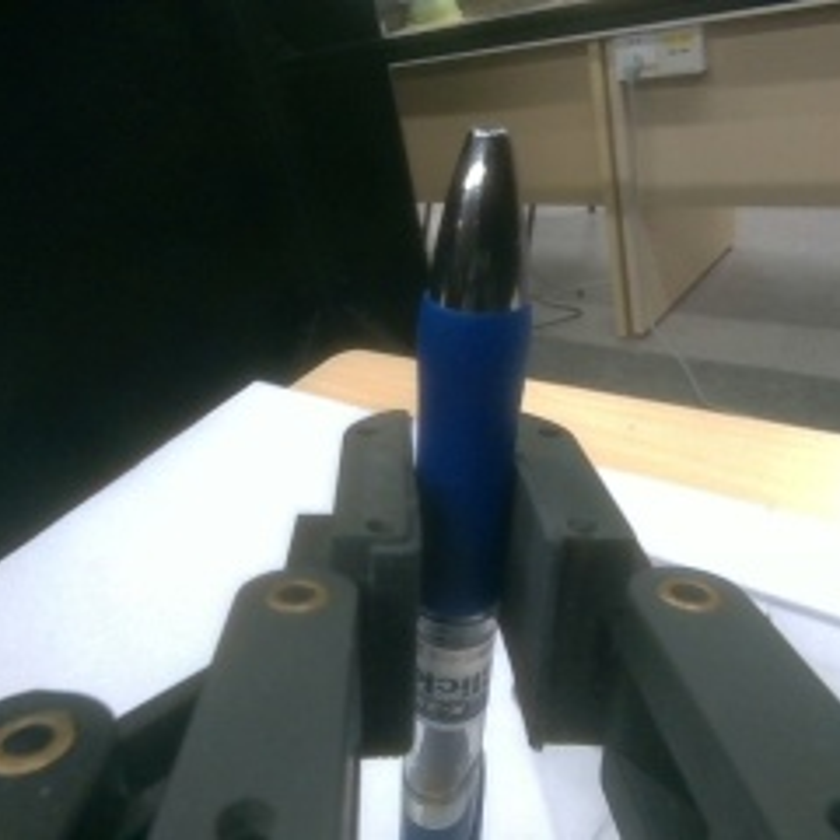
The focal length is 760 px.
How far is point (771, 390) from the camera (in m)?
1.570
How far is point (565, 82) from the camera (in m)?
1.619
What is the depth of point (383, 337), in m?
1.521
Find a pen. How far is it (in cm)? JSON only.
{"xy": [474, 306], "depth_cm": 7.9}
